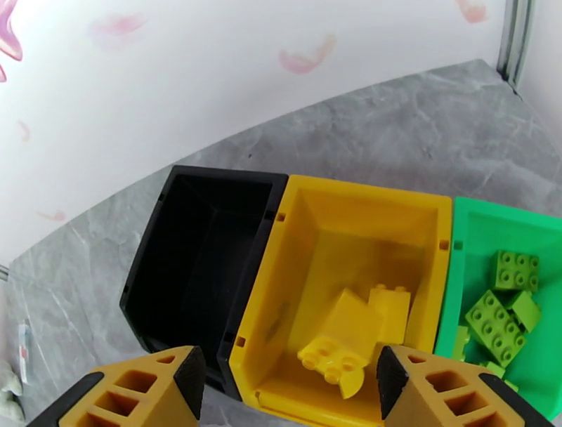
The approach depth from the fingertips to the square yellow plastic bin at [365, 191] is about 126 millimetres.
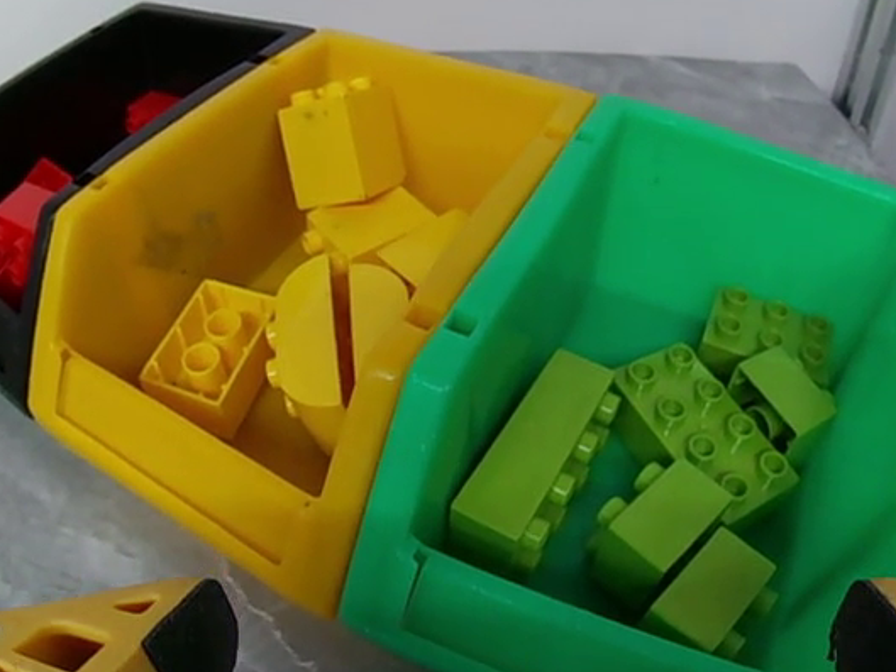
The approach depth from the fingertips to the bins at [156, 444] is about 69 millimetres.
